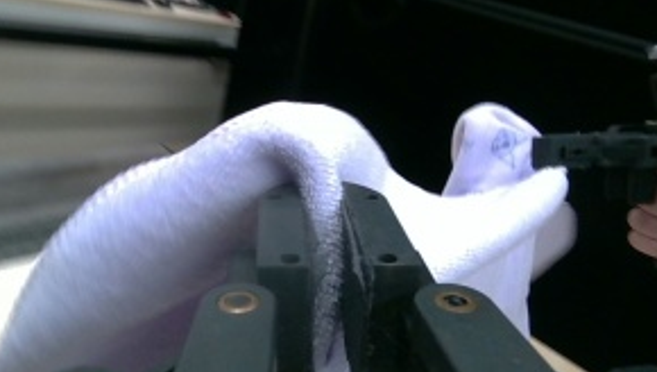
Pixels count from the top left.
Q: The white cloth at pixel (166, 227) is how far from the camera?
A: I'd say 11.5 centimetres.
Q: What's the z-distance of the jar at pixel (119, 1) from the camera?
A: This image doesn't seem to have a jar in it.
